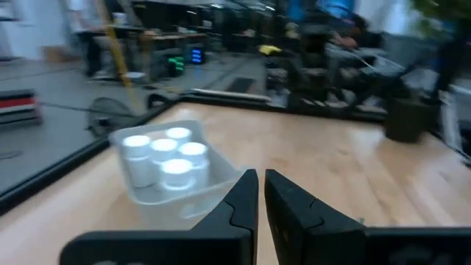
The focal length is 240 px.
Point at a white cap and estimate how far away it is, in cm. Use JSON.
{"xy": [136, 143], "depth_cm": 33.9}
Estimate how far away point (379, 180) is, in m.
0.415
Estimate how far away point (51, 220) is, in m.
0.302
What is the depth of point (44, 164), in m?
1.961
